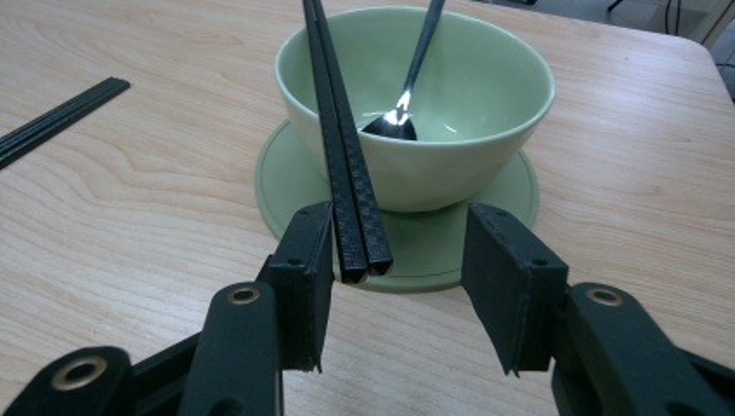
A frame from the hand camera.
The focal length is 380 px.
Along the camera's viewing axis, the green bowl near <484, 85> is 202 millimetres out.
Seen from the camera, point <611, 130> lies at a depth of 253 millimetres.
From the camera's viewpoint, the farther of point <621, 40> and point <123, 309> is point <621, 40>.
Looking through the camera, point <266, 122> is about 250 millimetres away.
